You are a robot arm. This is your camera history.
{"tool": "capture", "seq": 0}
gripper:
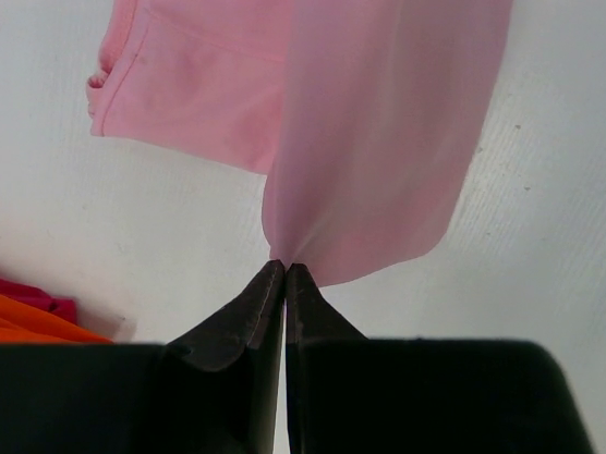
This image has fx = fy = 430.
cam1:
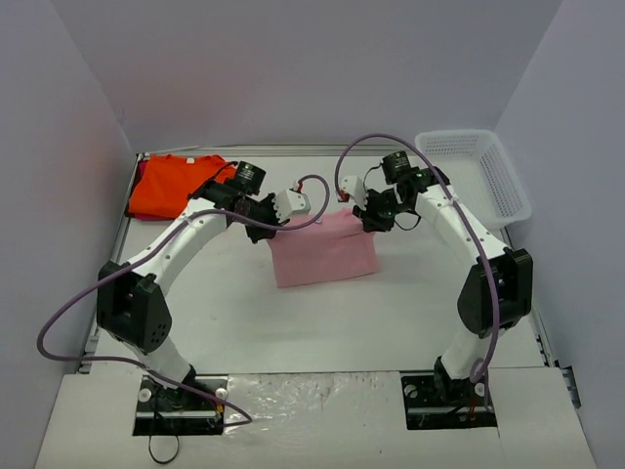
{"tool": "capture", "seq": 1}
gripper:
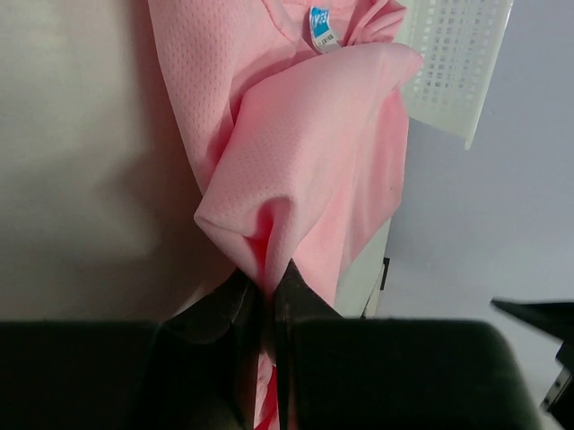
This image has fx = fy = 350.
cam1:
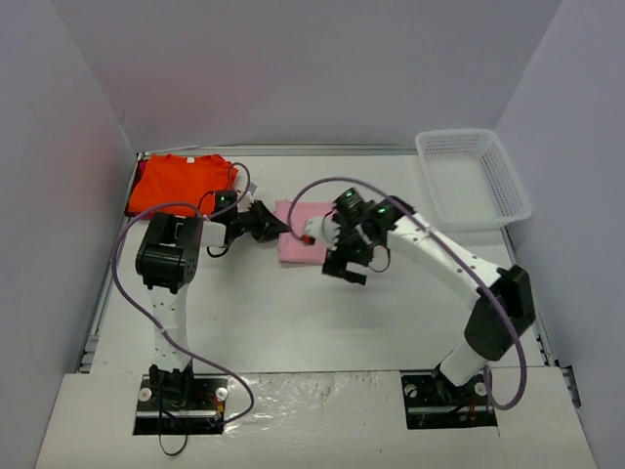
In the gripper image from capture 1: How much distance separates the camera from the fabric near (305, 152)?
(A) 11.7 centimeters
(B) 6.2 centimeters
(A)
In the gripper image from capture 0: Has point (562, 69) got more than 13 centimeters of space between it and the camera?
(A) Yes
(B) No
(A)
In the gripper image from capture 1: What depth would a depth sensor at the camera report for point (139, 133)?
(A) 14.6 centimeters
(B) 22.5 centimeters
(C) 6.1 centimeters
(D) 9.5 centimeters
(D)
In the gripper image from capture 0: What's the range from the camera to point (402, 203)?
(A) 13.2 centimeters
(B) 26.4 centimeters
(B)
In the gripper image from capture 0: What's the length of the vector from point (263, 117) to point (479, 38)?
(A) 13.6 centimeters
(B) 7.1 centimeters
(A)
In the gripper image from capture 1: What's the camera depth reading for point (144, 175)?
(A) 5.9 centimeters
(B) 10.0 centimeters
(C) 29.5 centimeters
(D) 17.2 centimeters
(B)
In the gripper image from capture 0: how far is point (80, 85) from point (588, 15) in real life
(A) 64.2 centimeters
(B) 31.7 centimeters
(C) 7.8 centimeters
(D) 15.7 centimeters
(B)
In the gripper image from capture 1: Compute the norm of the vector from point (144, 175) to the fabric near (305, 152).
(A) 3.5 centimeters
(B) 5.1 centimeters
(B)
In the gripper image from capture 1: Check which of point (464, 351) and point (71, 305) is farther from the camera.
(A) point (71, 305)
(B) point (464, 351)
(A)
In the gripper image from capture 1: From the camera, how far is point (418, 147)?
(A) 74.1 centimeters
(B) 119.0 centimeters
(A)
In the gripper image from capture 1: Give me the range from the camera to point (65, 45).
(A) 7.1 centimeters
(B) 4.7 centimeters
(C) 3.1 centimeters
(A)
